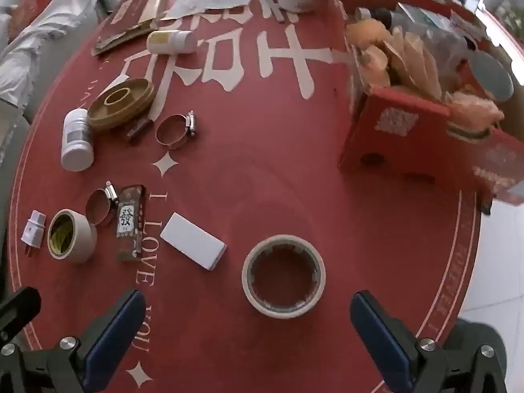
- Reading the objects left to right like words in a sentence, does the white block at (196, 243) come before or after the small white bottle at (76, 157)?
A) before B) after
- B) after
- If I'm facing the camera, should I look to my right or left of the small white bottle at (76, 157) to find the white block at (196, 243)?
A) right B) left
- B) left
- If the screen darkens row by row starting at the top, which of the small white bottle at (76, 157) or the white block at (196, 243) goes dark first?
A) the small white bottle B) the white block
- A) the small white bottle
